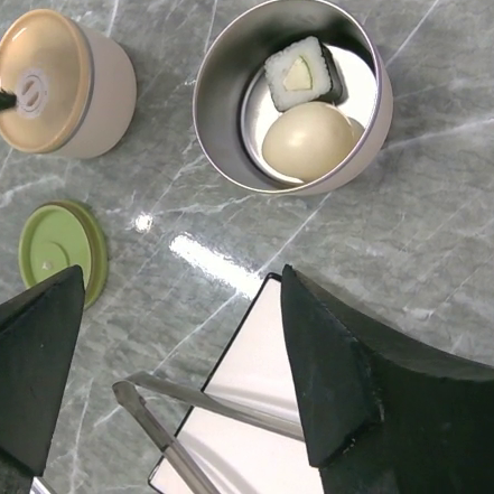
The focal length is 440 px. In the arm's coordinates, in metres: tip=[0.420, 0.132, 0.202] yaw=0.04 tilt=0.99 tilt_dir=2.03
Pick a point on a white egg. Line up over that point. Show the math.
White egg: at (307, 141)
Going straight down, the gripper lands at: (331, 248)
Gap right in the picture ~ -0.001 m
Gap up in the picture ~ 0.068 m
Picture right, in the arm's axes = (cos(yaw), sin(yaw)) = (cos(0.04), sin(0.04)) = (0.999, 0.040)
Picture up, in the arm's axes = (-sin(yaw), cos(yaw)) = (-0.040, 0.999)
Move = gap right * picture right + gap up * picture up = -0.001 * (0.999, 0.040) + 0.068 * (-0.040, 0.999) = (-0.004, 0.068) m
New position = tip + move = (0.420, 0.132) + (-0.004, 0.068) = (0.416, 0.200) m
Distance to move = sqrt((-0.004)**2 + 0.068**2) = 0.068 m
Lined up to begin with (within 0.02 m)? 0.068 >= 0.02, so no
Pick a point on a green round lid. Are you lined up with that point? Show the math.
Green round lid: at (61, 236)
Going straight down, the gripper lands at: (331, 248)
Gap right in the picture ~ -0.259 m
Gap up in the picture ~ 0.003 m
Picture right, in the arm's axes = (cos(yaw), sin(yaw)) = (cos(0.04), sin(0.04)) = (0.999, 0.040)
Picture up, in the arm's axes = (-sin(yaw), cos(yaw)) = (-0.040, 0.999)
Move = gap right * picture right + gap up * picture up = -0.259 * (0.999, 0.040) + 0.003 * (-0.040, 0.999) = (-0.259, -0.007) m
New position = tip + move = (0.420, 0.132) + (-0.259, -0.007) = (0.161, 0.125) m
Distance to move = sqrt((-0.259)**2 + (-0.007)**2) = 0.259 m
Lined up (within 0.02 m)? 0.259 >= 0.02, so no
